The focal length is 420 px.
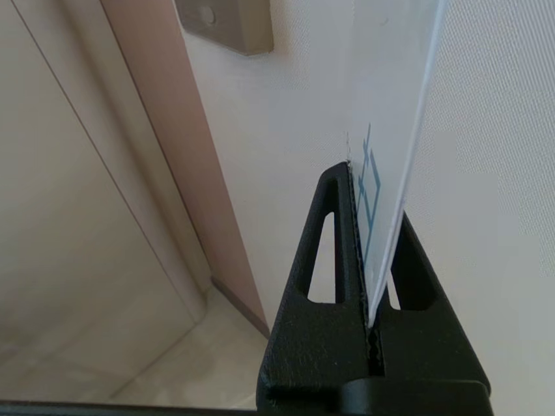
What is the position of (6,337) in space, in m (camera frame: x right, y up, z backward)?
(-0.448, -0.215, -0.734)

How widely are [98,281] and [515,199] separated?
77.4 centimetres

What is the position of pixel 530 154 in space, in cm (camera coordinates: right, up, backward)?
(12.3, 2.6, -19.3)

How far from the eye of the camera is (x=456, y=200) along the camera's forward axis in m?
0.247

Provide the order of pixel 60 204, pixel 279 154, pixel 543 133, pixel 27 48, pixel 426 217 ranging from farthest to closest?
pixel 60 204
pixel 27 48
pixel 279 154
pixel 426 217
pixel 543 133

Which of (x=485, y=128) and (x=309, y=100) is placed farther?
(x=309, y=100)

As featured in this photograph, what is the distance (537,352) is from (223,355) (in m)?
0.860

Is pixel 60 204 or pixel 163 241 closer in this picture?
pixel 60 204

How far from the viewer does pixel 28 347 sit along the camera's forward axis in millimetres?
775

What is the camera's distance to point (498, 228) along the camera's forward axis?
9.30 inches

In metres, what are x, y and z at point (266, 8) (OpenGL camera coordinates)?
(-0.007, 0.126, -0.264)

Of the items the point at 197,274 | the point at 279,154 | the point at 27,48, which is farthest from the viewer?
the point at 197,274

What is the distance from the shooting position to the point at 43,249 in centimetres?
70.9

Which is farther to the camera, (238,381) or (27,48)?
(238,381)

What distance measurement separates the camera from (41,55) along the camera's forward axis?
1.893 ft

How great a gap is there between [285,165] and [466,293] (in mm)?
179

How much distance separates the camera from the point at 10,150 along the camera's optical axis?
606mm

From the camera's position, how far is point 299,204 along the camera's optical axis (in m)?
0.396

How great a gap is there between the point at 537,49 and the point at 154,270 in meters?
0.854

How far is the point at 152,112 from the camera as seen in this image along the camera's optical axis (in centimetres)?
72.2

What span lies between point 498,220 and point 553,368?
129 mm

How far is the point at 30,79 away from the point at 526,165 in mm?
611

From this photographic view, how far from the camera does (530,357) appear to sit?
0.939 feet
